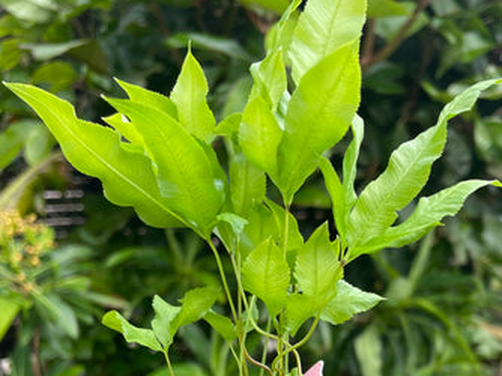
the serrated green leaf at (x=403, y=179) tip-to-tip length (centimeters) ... 6.6
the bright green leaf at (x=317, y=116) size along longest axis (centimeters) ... 4.3
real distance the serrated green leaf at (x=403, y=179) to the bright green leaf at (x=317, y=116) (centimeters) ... 3.3
